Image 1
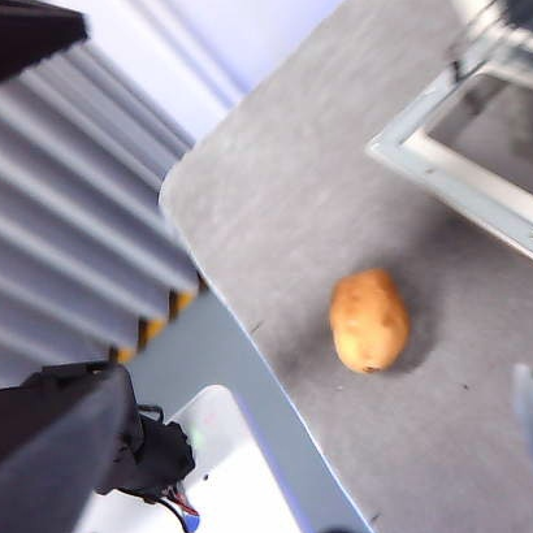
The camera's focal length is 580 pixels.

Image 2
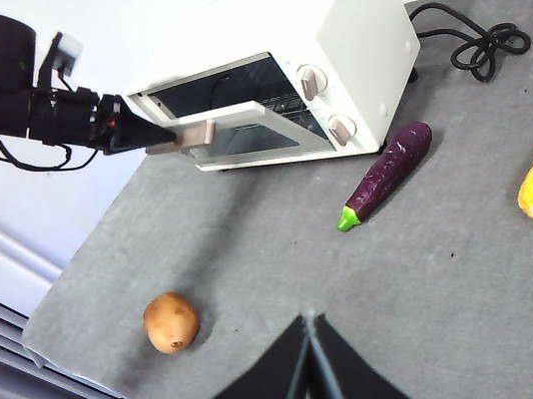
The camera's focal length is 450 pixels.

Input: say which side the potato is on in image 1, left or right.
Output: right
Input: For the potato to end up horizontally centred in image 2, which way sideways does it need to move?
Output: right
